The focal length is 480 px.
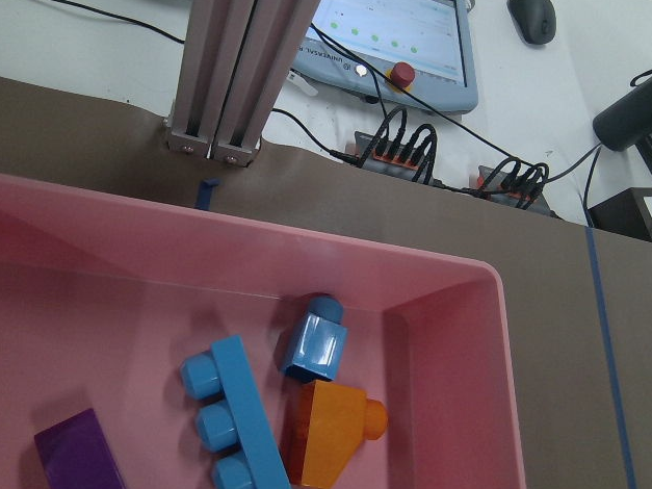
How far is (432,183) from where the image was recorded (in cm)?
56.0

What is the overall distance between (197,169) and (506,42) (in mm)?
622

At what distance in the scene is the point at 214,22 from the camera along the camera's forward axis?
0.264 meters

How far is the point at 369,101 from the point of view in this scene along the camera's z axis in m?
0.608

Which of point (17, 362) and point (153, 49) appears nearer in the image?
point (17, 362)

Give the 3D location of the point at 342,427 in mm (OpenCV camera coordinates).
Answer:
(11, 117, 310)

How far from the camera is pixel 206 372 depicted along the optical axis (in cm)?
29.5

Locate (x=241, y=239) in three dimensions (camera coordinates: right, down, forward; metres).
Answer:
(-0.048, -0.003, 0.277)

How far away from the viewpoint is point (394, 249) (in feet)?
0.961

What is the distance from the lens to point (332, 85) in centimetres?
60.4

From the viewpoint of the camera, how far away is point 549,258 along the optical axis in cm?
48.4

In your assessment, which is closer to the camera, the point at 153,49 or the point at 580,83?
the point at 153,49

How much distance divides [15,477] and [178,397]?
0.310ft

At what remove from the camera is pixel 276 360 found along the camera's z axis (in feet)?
1.126

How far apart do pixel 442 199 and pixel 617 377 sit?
23.8 cm

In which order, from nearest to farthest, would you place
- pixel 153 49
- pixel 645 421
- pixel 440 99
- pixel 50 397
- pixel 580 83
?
pixel 50 397, pixel 645 421, pixel 153 49, pixel 440 99, pixel 580 83

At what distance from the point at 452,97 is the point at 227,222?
0.466m

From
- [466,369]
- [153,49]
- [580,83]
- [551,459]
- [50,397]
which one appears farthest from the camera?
[580,83]

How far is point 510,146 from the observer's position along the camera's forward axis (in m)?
0.688

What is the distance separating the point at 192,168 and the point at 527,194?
39.0cm

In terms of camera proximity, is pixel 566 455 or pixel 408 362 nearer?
pixel 408 362

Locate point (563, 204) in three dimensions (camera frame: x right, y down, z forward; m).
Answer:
(0.335, -0.057, 0.683)

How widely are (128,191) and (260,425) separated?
0.188 metres
